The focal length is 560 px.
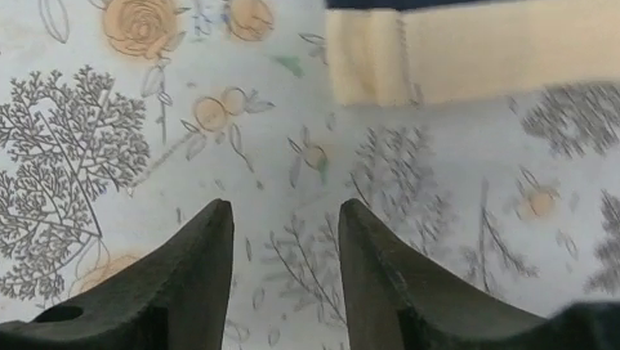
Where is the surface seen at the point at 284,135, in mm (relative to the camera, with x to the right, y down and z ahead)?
(-10, -15, 210)

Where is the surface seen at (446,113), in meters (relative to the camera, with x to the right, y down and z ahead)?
(0.053, -0.024, 0.219)

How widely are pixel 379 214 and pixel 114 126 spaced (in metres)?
0.105

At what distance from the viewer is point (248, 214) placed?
209 millimetres

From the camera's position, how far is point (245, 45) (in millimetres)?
206

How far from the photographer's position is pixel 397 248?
10.7 cm

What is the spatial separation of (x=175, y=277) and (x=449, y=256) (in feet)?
0.501

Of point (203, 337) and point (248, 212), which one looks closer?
point (203, 337)

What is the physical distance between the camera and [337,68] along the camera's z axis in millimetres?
205

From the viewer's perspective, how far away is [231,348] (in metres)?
0.210

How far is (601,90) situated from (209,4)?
0.528ft

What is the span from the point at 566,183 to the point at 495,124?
39 mm

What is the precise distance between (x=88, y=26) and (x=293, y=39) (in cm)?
7.5

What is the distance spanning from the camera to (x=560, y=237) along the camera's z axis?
0.229 m

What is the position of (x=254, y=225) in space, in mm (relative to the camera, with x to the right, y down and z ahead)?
(-21, 19, 209)

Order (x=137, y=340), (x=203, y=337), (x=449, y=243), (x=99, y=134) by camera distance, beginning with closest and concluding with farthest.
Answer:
(x=137, y=340)
(x=203, y=337)
(x=99, y=134)
(x=449, y=243)

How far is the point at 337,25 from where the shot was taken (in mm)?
202

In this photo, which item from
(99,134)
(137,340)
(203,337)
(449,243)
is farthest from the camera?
(449,243)

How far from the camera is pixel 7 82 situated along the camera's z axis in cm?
19.3

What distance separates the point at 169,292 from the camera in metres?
0.084

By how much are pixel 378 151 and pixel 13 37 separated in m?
0.140

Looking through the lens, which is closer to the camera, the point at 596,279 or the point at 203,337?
the point at 203,337
